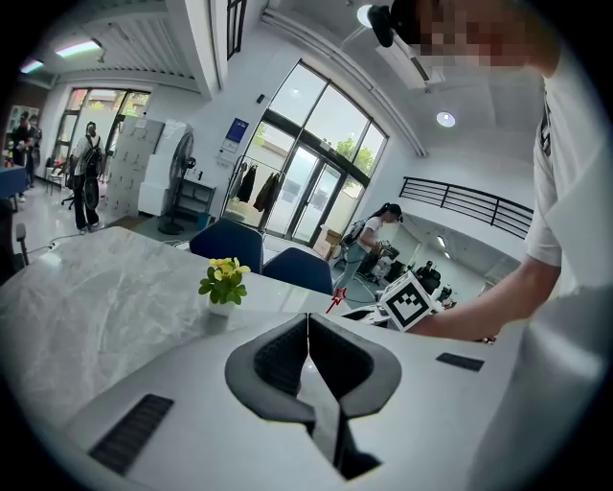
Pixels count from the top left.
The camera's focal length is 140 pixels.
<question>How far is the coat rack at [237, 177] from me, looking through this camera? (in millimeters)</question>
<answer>roughly 2864 millimeters</answer>
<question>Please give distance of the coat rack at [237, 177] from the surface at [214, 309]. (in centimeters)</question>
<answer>roughly 331.0 centimeters</answer>
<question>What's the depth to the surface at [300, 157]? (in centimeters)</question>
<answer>roughly 388.7 centimeters</answer>
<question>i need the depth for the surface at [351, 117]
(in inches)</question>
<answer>roughly 154.9 inches</answer>
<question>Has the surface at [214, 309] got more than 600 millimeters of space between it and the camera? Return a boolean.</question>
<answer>false</answer>
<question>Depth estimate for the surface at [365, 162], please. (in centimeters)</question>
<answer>roughly 487.1 centimeters</answer>
